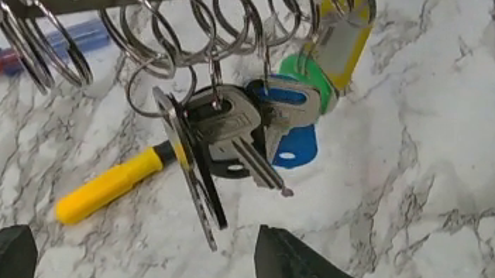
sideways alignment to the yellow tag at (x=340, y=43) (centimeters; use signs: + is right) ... 6.8
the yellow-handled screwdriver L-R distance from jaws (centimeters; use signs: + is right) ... -3.9
